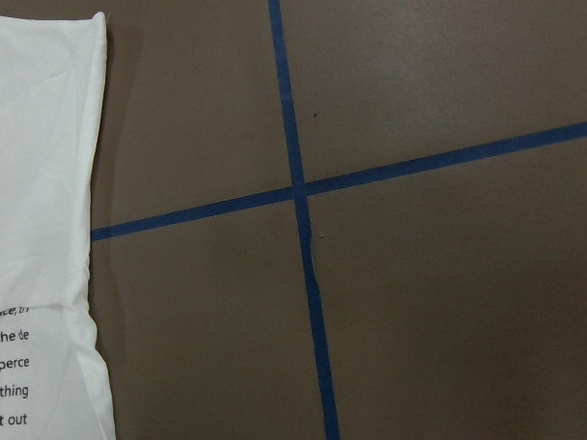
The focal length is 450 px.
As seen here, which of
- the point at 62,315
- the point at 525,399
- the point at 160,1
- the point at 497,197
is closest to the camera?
the point at 525,399

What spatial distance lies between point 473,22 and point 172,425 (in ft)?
1.217

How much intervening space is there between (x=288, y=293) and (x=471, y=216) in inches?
5.47

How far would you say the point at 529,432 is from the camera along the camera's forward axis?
0.271 meters

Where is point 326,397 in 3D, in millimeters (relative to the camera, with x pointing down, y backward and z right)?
(121, -307, 23)

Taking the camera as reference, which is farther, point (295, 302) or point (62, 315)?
point (62, 315)

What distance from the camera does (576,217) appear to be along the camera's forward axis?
0.284 meters

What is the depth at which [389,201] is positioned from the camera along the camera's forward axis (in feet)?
1.044

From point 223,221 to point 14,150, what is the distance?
0.745ft

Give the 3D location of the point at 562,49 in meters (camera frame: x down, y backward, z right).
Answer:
(-0.117, -0.304, 0.185)

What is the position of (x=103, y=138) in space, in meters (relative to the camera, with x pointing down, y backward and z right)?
(-0.072, -0.397, -0.168)

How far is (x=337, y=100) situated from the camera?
0.343 meters

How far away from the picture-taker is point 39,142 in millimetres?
412

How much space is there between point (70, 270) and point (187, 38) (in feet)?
0.727

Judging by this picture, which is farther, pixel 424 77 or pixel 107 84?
pixel 107 84

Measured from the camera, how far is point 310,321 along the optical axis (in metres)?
0.319

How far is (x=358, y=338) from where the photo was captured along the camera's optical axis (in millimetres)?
308

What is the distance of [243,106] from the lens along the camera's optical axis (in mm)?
364

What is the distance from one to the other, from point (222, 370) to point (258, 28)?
0.276 metres

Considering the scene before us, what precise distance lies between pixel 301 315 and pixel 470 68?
8.48 inches

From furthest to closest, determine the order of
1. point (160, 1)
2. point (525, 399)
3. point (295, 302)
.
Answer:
point (160, 1) → point (295, 302) → point (525, 399)

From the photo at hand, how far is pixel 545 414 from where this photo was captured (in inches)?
10.64

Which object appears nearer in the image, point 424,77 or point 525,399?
point 525,399
